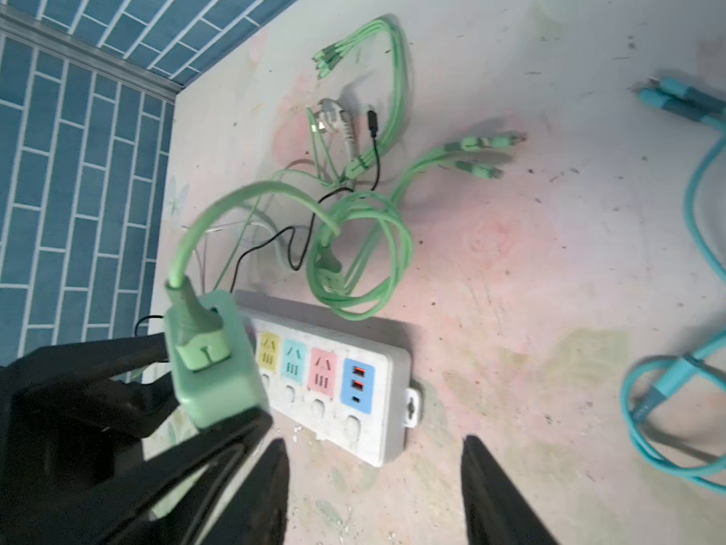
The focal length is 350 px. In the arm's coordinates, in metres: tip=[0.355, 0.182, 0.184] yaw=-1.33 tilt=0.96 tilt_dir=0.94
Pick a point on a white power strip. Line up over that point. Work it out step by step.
White power strip: pixel (336, 386)
Spot straight below the gripper: (552, 387)
Offset right in the picture ≈ -0.157 m
Offset up in the picture ≈ -0.010 m
Picture right, in the arm's axes = (cos(yaw), sin(yaw)) = (cos(-1.33), sin(-1.33)) = (0.238, -0.971)
Picture up, in the arm's axes = (-sin(yaw), cos(yaw)) = (0.971, 0.238)
Move = offset right × picture right + offset up × picture up = -0.157 × (0.238, -0.971) + (-0.010) × (0.971, 0.238) = (-0.047, 0.150) m
Target = tip + move = (0.355, 0.182) + (-0.047, 0.150) = (0.308, 0.332) m
Length of the move = √((-0.047)² + 0.150²) = 0.157 m
Lined up before the move (within 0.02 m)? 0.157 ≥ 0.02, so no
